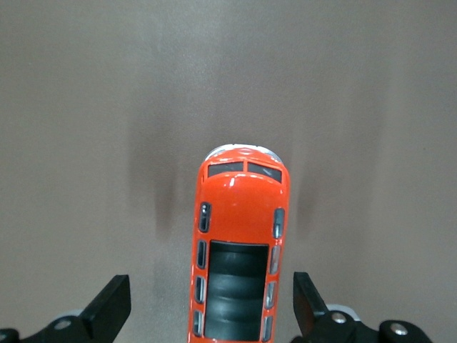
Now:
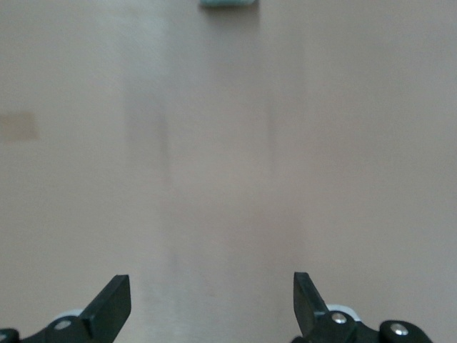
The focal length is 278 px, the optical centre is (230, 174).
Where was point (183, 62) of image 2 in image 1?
[176, 114]
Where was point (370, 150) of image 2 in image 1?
[437, 264]
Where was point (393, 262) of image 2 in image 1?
out of view
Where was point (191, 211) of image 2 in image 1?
[165, 311]
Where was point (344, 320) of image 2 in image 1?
on the gripper
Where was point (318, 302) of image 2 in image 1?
on the gripper
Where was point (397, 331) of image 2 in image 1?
on the gripper
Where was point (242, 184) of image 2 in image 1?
hidden
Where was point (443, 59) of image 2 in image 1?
out of view
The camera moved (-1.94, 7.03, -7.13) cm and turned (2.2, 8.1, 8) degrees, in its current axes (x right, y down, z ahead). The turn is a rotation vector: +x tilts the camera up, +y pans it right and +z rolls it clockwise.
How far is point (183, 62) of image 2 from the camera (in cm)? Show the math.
In image 1: (176, 114)
Lens distortion: small
With the camera's turn undone = (176, 114) rotated by (-2.2, -8.1, -8) degrees = (127, 134)
Shift in y = 134 - 62 = 72 px
Pixels from centre = 134 - 174 = -40 px
Depth = (focal length * move down - pixels from centre * move ahead) / shift = (278 * 7.03 - (-40) * (-7.13)) / 72 = (1954.34 - 285.2) / 72 = 1669.14 / 72 = 23.2 cm
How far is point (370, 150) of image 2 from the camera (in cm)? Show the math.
In image 1: (437, 264)
Lens distortion: small
With the camera's turn undone = (437, 264) rotated by (-2.2, -8.1, -8) degrees = (393, 242)
Shift in y = 242 - 150 = 92 px
Pixels from centre = 242 - 174 = 68 px
Depth = (focal length * move down - pixels from centre * move ahead) / shift = (278 * 7.03 - 68 * (-7.13)) / 92 = (1954.34 - (-484.84)) / 92 = 2439.18 / 92 = 26.5 cm
